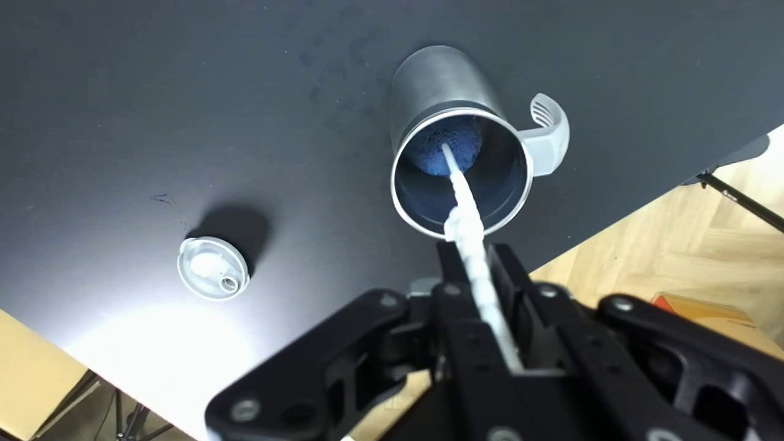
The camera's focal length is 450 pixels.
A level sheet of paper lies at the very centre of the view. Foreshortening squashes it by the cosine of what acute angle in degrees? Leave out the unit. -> 28
